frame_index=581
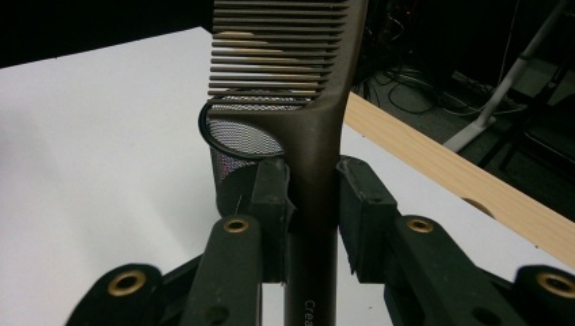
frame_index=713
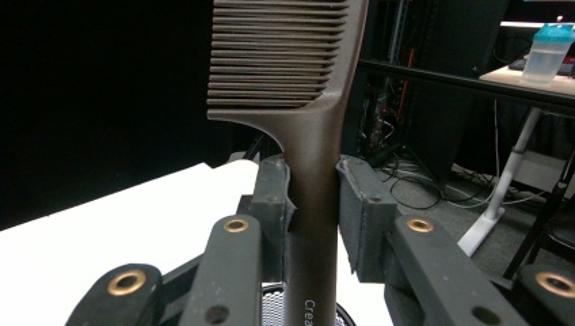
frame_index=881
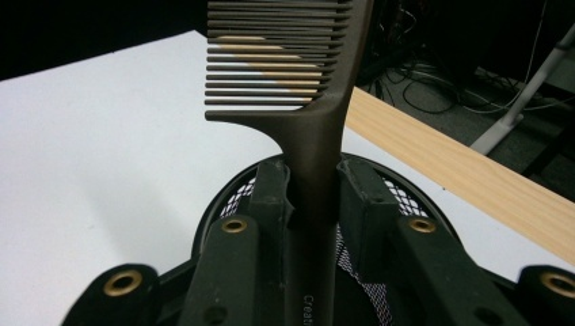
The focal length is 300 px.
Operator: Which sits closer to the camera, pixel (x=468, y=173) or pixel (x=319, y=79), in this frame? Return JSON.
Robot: {"estimate": "pixel (x=319, y=79)"}
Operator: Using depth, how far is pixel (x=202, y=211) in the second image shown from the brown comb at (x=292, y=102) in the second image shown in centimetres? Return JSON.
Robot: {"estimate_cm": 38.3}
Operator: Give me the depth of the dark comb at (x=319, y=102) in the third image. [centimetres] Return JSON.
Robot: {"estimate_cm": 8.2}
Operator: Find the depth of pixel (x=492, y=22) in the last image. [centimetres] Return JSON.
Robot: {"estimate_cm": 115.4}
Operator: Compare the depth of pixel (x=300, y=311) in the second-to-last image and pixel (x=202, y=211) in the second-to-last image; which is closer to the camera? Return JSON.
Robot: {"estimate": "pixel (x=300, y=311) in the second-to-last image"}
